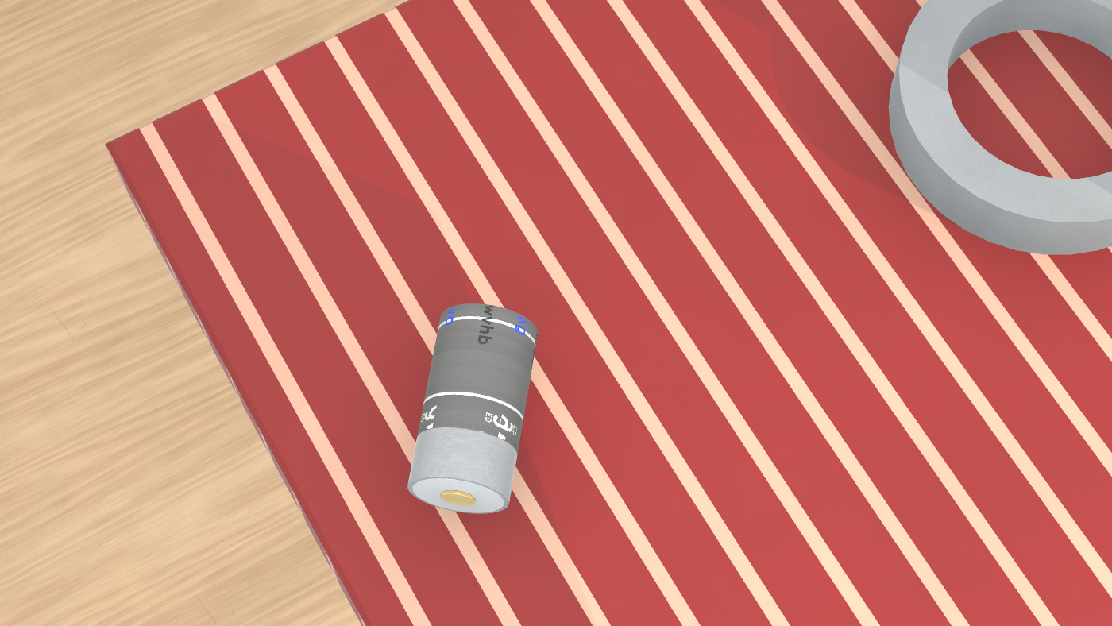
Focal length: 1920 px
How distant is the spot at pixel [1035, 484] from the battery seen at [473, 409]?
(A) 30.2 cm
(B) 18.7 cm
B

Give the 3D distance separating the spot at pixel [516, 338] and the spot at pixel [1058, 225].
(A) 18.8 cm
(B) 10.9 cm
A

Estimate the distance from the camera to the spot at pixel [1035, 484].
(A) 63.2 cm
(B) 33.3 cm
A

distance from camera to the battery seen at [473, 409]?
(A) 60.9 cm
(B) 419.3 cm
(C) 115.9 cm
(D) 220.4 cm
A

